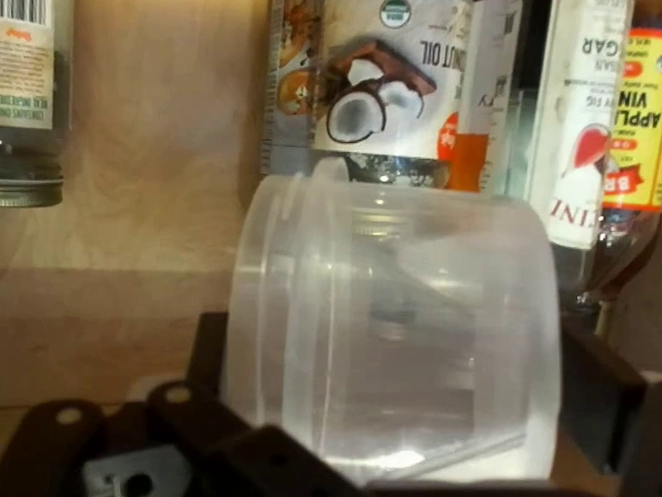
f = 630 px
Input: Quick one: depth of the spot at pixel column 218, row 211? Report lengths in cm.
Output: 42.7
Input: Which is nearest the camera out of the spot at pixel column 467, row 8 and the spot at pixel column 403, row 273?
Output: spot at pixel column 403, row 273
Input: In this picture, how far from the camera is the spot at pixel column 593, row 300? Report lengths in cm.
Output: 38.9
